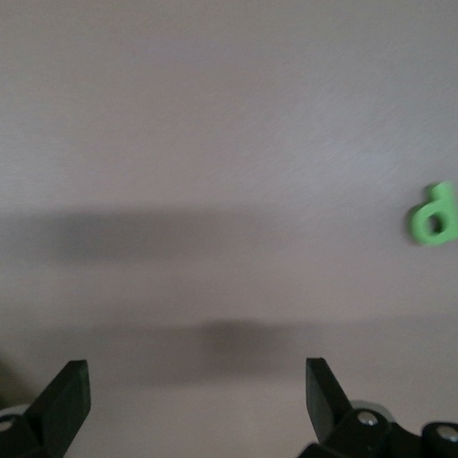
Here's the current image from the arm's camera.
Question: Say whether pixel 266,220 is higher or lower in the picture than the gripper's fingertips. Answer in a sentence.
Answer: Pixel 266,220 is higher in the picture.

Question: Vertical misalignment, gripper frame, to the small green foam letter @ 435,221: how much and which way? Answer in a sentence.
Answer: Measured in the wrist cam image, the small green foam letter @ 435,221's vertical distance from the end effector's aim line is 5.9 cm up.

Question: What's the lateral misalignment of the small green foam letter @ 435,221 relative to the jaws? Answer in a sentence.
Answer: Relative to the jaws, the side-to-side position of the small green foam letter @ 435,221 is 13.2 cm to the right.

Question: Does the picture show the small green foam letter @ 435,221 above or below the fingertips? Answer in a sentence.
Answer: In the picture, the small green foam letter @ 435,221 is above the fingertips.

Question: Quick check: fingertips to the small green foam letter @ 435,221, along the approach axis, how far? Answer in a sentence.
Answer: The forward offset of the small green foam letter @ 435,221 from the gripper's fingertips along the gripper's axis is 5.0 cm.

